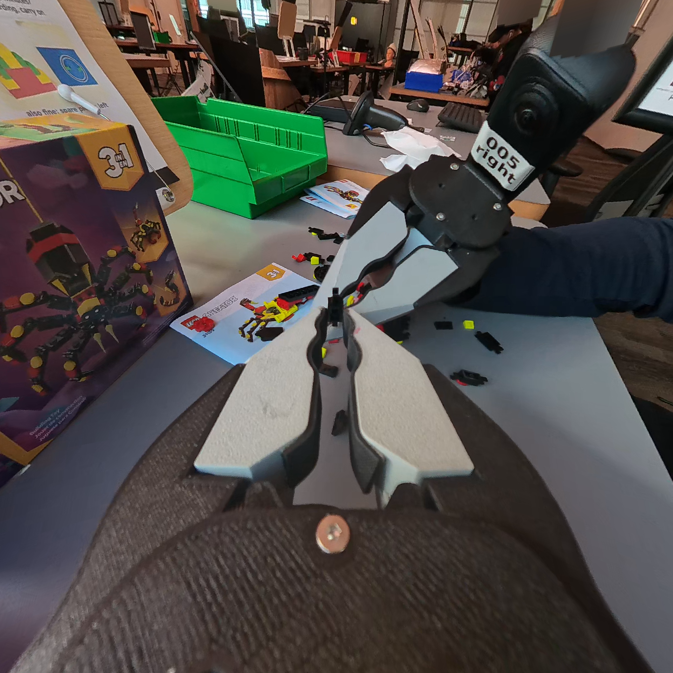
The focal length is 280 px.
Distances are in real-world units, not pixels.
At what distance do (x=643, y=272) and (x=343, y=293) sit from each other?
0.297 meters

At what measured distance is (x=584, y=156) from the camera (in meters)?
3.931

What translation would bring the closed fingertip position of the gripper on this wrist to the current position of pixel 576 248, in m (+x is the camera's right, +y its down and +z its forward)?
(0.231, -0.070, 0.119)

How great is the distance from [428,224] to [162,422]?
22.0cm

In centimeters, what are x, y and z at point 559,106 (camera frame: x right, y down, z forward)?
(9.7, -10.0, 12.3)

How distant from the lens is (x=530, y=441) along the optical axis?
0.196m

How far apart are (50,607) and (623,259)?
45.7 cm

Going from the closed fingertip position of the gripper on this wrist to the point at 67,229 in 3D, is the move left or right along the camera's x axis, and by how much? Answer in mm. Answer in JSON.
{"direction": "left", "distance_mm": 143}

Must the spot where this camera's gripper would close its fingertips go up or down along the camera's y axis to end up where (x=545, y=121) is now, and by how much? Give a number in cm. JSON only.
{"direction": "up", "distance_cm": 8.6}

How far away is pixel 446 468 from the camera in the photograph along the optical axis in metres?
0.064

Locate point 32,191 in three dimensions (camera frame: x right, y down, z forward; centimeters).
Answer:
(-14.3, -6.8, 13.3)

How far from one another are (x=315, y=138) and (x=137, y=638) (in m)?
0.588

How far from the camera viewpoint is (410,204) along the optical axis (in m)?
0.190

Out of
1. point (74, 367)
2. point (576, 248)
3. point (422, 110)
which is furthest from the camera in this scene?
point (422, 110)

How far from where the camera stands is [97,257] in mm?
169

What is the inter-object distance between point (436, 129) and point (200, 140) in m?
0.851

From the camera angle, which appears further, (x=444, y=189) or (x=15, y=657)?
(x=444, y=189)

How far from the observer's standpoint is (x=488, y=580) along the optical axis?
45mm

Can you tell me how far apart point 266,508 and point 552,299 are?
33.7cm

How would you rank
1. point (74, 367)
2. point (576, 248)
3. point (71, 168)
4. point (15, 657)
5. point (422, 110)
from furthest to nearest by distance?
point (422, 110) → point (576, 248) → point (74, 367) → point (71, 168) → point (15, 657)

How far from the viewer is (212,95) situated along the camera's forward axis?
7.857ft

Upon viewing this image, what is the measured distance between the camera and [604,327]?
150.8 cm

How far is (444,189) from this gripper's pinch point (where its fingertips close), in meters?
0.115

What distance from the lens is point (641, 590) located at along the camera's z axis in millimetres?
143

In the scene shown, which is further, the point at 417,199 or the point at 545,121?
the point at 417,199

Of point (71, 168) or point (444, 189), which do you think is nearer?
point (71, 168)

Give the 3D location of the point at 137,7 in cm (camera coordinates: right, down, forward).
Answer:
(-291.2, -481.0, 413.3)
